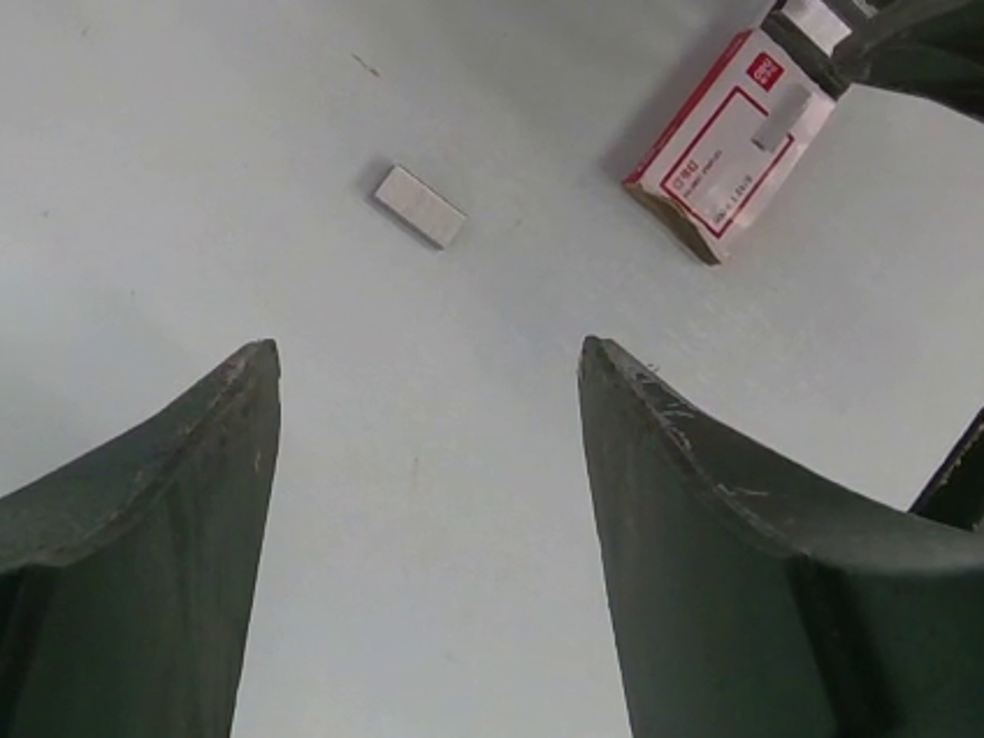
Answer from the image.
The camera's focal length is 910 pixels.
Query: Find the distance between the red-and-white box near x=729, y=147 and the camera.
[A] 621 millimeters
[B] 293 millimeters
Result: B
Query: How much is the width of the red-and-white box near x=729, y=147?
[A] 61 millimeters
[B] 27 millimeters
[C] 41 millimeters
Result: C
Query: How much does the red-and-white box near x=729, y=147 measure along its longest side?
[A] 28 millimeters
[B] 70 millimeters
[C] 44 millimeters
[D] 18 millimeters
Result: B
